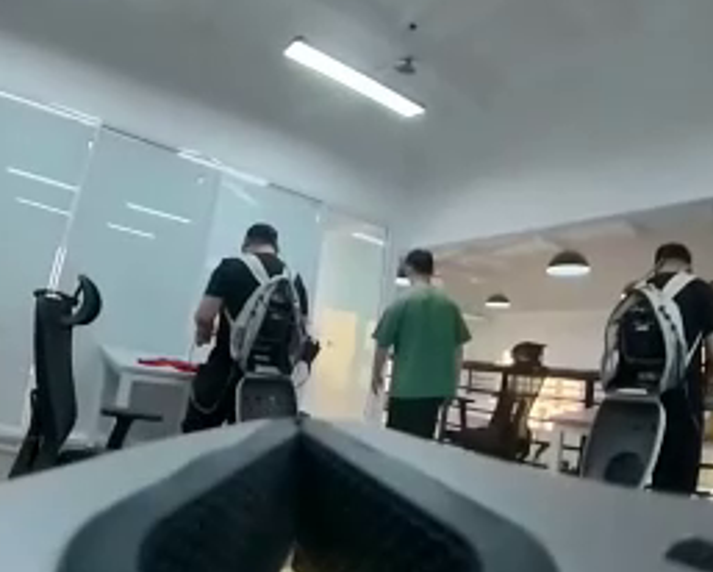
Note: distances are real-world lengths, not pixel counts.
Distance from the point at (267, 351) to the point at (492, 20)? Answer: Roughly 10.1 feet.
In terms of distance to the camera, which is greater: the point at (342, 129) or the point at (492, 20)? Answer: The point at (342, 129) sits farther back.
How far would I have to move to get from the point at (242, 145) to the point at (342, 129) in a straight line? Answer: That's roughly 3.8 feet.
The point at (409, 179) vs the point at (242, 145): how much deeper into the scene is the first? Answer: The point at (409, 179) is 3.9 feet farther back.
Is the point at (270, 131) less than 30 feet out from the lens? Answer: yes
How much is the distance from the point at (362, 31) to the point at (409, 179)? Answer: About 5.9 feet apart.
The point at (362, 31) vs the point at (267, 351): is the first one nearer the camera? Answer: no
